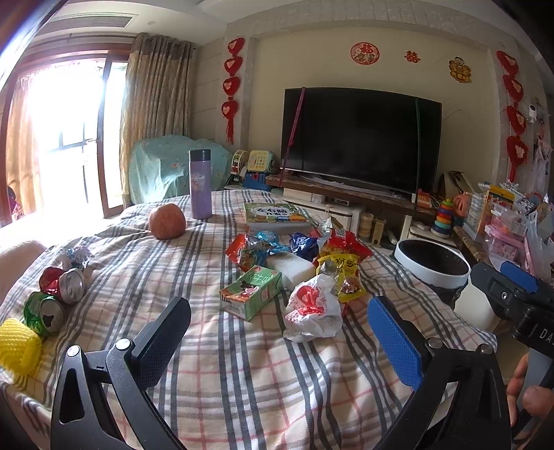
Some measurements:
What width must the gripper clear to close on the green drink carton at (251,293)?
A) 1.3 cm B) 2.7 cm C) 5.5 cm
C) 5.5 cm
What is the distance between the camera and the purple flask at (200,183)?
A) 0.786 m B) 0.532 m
B) 0.532 m
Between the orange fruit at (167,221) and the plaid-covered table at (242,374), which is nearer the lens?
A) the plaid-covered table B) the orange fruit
A) the plaid-covered table
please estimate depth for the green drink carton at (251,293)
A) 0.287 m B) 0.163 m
A) 0.287 m
